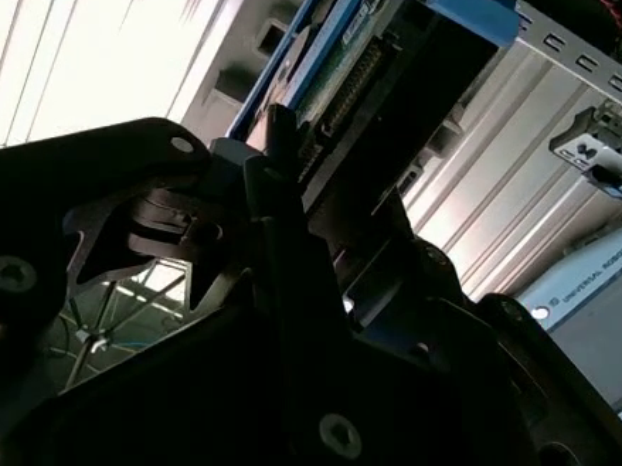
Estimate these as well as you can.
Could you check which is nearer to the camera, the surface at (527, 80) or the surface at (550, 291)? the surface at (527, 80)
What's the as-the-crow-flies distance from the surface at (259, 309) to the surface at (550, 291)? around 531 mm
As seen in the photo, which lies farther from the camera: the surface at (282, 27) or the surface at (566, 193)? the surface at (566, 193)
Depth ordering question: the surface at (259, 309) in front of the surface at (225, 97) relative to the camera? yes
how far away is the surface at (194, 262) from the camera in this shot around 116 mm
What's the distance between the surface at (566, 193) and the surface at (282, 27)? around 317 mm
How long would a straight line from the surface at (225, 97) to the surface at (194, 262) be? around 332 mm
